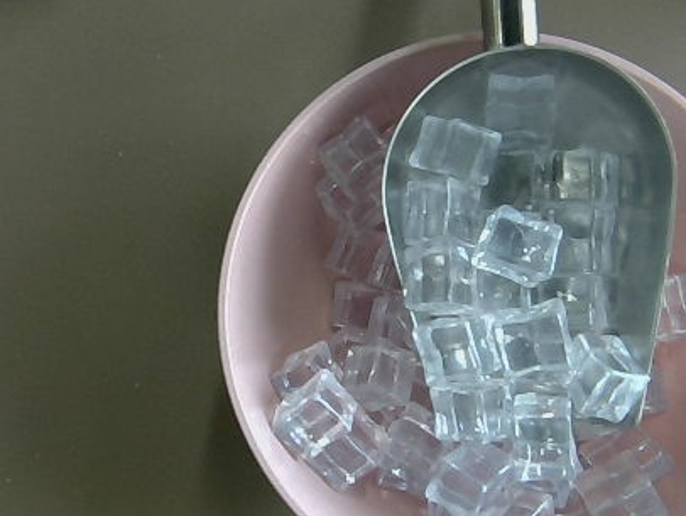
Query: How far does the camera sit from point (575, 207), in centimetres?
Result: 28.3 centimetres
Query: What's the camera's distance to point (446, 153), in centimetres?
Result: 28.4 centimetres
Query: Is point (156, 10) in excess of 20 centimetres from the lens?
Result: yes
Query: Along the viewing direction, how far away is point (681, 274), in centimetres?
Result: 32.1 centimetres
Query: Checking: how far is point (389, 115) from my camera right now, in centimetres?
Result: 30.9 centimetres
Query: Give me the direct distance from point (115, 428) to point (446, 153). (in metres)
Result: 0.195 metres
